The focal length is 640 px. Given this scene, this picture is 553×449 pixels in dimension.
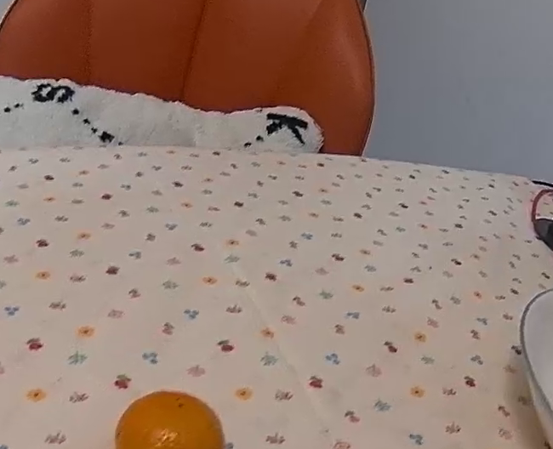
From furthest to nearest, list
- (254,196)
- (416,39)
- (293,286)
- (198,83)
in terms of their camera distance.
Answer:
(416,39) > (198,83) > (254,196) > (293,286)

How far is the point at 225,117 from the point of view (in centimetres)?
74.6

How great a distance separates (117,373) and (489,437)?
175 millimetres

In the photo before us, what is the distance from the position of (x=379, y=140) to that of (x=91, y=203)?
143.1 cm

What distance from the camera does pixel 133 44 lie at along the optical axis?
79.0cm

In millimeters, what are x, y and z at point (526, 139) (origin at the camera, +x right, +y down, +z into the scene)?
(523, -196, 1260)

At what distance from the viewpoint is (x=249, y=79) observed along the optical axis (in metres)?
0.797

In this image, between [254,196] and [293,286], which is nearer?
[293,286]

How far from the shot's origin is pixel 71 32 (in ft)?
2.470

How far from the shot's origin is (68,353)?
0.867 feet

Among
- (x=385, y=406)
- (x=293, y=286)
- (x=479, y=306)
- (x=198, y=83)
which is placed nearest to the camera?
(x=385, y=406)

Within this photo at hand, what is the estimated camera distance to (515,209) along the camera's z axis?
559 millimetres

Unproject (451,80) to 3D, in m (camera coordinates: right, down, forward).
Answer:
(0.420, -0.358, 1.471)

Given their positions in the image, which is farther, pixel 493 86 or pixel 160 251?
pixel 493 86

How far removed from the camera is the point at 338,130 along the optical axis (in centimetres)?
74.1

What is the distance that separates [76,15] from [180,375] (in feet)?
2.050

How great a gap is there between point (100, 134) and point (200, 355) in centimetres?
47.3

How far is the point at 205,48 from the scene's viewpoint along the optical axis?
31.81 inches

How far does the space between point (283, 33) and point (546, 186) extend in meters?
0.364

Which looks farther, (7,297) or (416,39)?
(416,39)

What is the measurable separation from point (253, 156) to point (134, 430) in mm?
343

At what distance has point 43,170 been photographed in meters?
0.418

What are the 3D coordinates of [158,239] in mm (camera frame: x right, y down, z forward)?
(-69, 8, 367)
